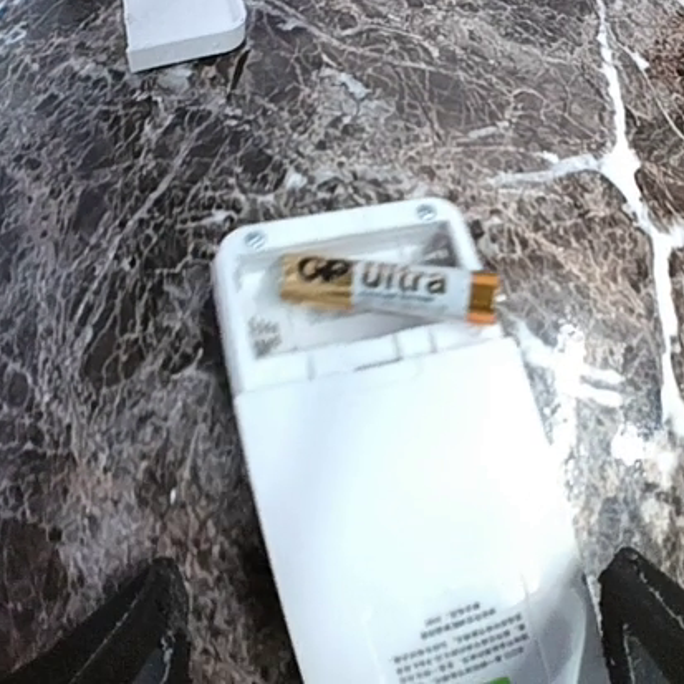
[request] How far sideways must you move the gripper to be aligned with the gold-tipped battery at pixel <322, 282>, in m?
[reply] left: 0.014
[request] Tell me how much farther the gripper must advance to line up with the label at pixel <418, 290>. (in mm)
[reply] 33
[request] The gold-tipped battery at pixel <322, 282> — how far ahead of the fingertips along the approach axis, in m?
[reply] 0.036
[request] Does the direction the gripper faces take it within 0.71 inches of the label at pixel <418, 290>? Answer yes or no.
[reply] No.
